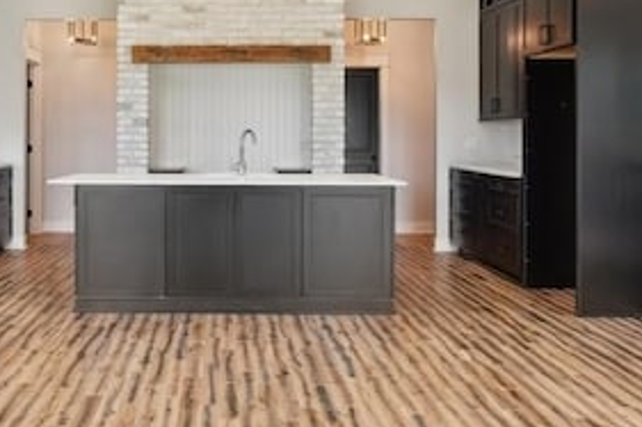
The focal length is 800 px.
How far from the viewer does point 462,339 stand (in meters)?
5.12

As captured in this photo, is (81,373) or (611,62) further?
(611,62)

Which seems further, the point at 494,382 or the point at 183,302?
the point at 183,302

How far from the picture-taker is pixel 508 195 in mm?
7229

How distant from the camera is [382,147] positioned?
10149 mm

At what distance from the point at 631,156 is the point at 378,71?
4.94 m

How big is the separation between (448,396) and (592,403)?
64 cm

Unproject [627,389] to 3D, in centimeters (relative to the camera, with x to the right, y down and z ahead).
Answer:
(147, 83, 417)

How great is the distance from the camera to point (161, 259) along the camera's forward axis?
555 cm

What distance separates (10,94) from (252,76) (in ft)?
8.84

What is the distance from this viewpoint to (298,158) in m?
8.06

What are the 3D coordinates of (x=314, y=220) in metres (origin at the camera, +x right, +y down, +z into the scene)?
(-0.06, 0.04, 5.61)

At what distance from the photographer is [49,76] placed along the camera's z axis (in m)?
9.65

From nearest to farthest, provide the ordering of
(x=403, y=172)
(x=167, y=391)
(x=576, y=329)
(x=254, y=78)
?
(x=167, y=391) < (x=576, y=329) < (x=254, y=78) < (x=403, y=172)

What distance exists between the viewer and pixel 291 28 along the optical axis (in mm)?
7758

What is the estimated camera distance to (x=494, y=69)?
26.3 feet

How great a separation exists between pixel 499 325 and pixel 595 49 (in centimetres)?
194

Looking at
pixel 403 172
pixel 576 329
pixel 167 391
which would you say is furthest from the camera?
pixel 403 172

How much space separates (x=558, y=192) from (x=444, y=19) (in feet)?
9.16

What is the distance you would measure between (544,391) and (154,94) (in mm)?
5109

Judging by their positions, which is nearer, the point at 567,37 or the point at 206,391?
the point at 206,391

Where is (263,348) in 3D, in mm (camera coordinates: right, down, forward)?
(-343, 770, 4760)

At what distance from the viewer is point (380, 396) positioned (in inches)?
156
